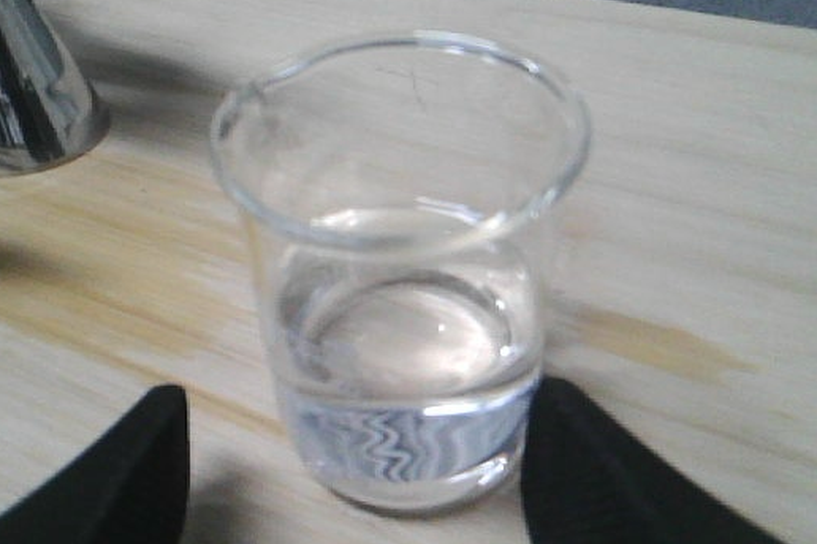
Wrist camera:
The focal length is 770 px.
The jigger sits 19.2cm from the camera.
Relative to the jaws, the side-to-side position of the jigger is 8.3cm left.
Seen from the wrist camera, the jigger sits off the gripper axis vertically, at 3.0cm up.
